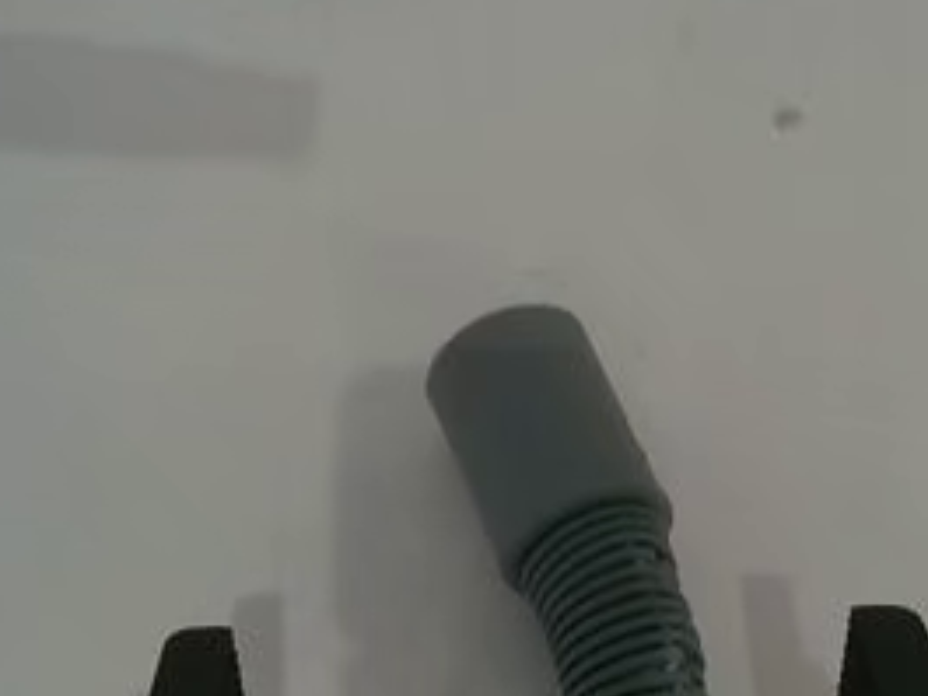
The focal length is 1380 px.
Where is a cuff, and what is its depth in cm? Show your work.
Location: (541, 407)
Endpoints: (462, 471), (619, 403)
Size in pixels = √((619 - 462)² + (471 - 403)²) = 171 px
Physical size ≈ 2.4 cm
Distance = focal length · physical size / size in pixels = 1380 · 2.4 / 171 = 19.4 cm
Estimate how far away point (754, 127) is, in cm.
24.1
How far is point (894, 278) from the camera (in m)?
0.23
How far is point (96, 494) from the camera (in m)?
0.22
